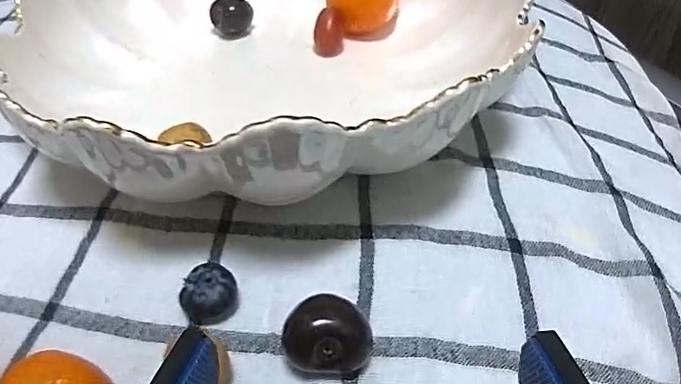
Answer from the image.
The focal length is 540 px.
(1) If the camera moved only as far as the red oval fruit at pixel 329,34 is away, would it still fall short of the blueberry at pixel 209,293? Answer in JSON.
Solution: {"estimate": "no"}
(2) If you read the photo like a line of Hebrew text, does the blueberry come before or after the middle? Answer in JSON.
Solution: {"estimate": "after"}
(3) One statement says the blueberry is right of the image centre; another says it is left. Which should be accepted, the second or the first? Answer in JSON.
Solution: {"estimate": "the second"}
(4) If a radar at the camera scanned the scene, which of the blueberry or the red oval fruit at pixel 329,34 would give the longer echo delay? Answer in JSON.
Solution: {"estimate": "the red oval fruit"}
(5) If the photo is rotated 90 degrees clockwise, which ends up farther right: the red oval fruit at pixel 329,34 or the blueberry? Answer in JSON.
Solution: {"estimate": "the red oval fruit"}
